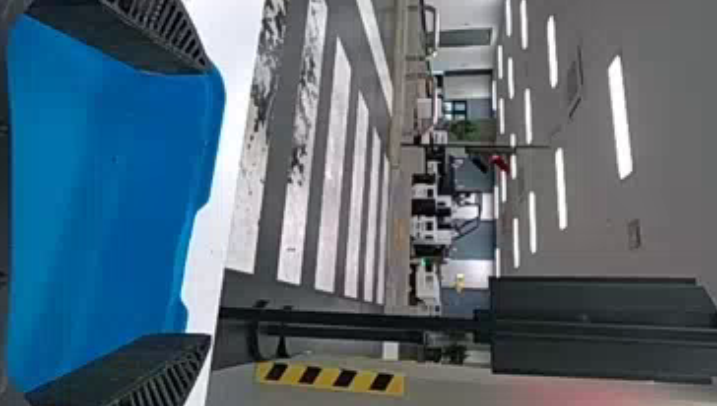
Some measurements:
1. Could you estimate how far the spot at pixel (x=534, y=338) is from the camera?
[1] 1.39 metres
[2] 0.48 metres
[3] 0.82 metres
1
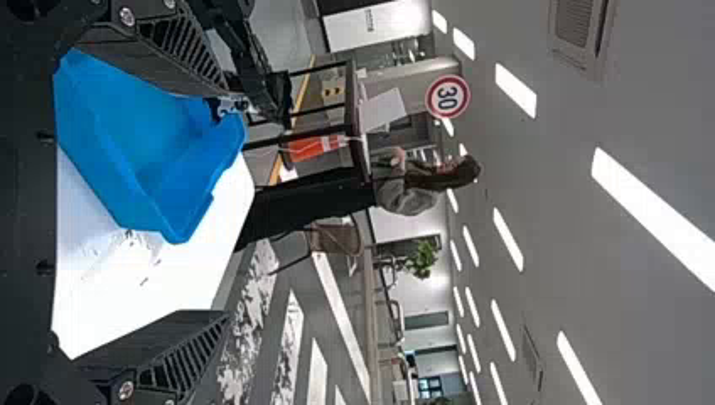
2. Could you estimate how far the spot at pixel (x=673, y=196) is from the camera?
[1] 3.63 metres
[2] 1.30 metres
[3] 2.17 metres
3
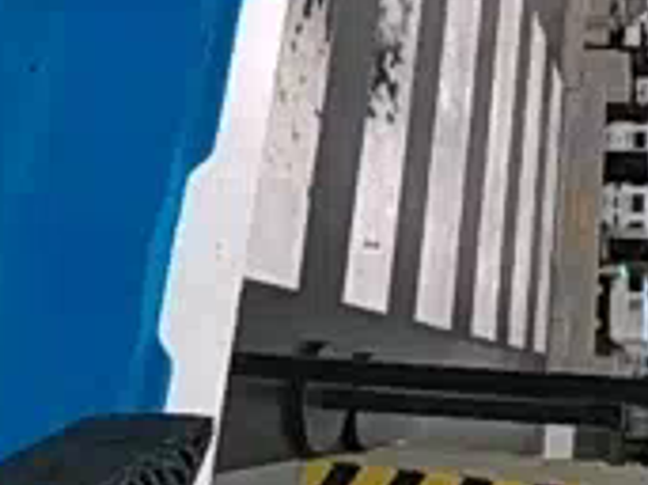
3. Could you estimate how far the spot at pixel (x=66, y=251) is from the camera?
[1] 0.10 metres
[2] 0.23 metres
[3] 0.37 metres
[4] 0.15 metres
3
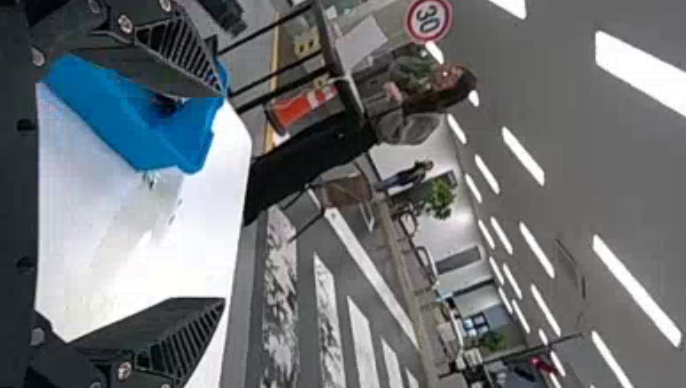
4. Could you estimate how far the spot at pixel (x=259, y=342) is from the camera?
[1] 2.02 metres
[2] 1.03 metres
1
